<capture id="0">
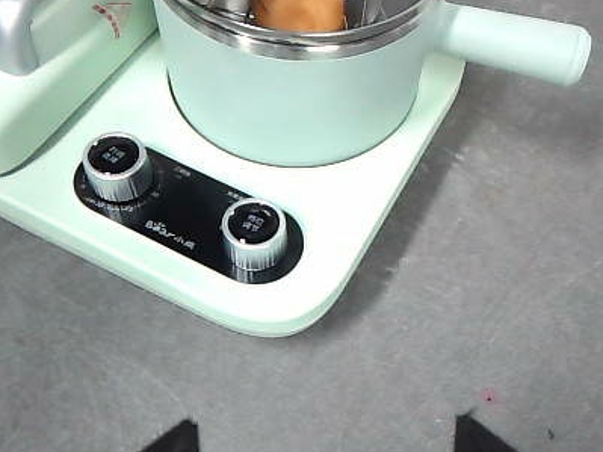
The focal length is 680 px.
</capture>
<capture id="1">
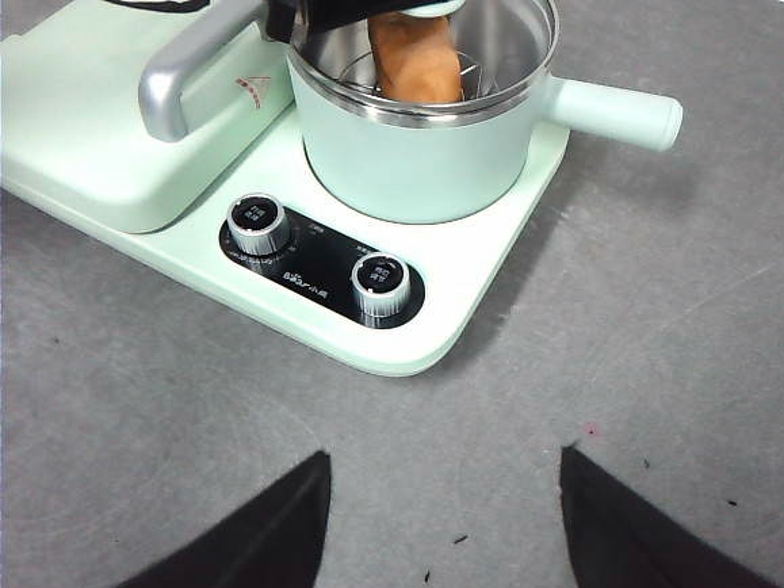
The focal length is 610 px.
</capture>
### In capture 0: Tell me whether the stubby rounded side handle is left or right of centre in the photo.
right

